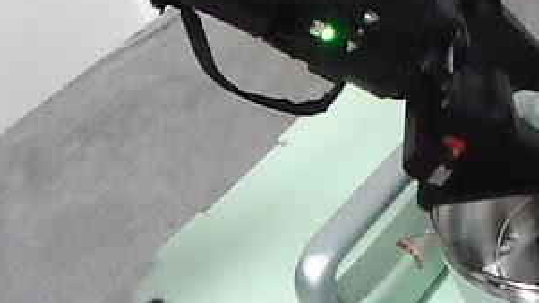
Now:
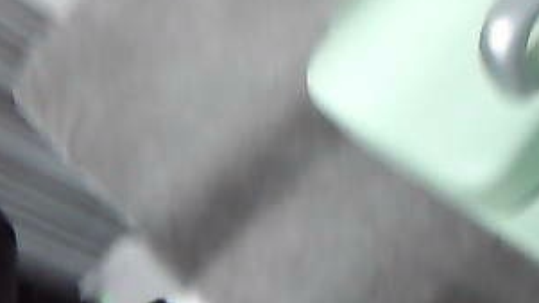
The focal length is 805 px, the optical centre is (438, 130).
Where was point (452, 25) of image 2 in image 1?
[269, 262]
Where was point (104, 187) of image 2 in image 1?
out of view
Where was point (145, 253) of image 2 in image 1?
out of view
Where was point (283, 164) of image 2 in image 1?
out of view
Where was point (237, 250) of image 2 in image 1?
out of view
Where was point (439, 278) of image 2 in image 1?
out of view
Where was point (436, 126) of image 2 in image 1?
out of view
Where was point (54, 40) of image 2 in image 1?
out of view
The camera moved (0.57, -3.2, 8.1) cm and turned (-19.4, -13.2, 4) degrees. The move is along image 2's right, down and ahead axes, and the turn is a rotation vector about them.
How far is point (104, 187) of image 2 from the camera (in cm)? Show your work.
In image 1: out of view, so can't triangulate
Depth by eye: about 64.5 cm
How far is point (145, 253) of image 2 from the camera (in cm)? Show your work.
In image 1: out of view, so can't triangulate
Depth by eye: about 58.9 cm
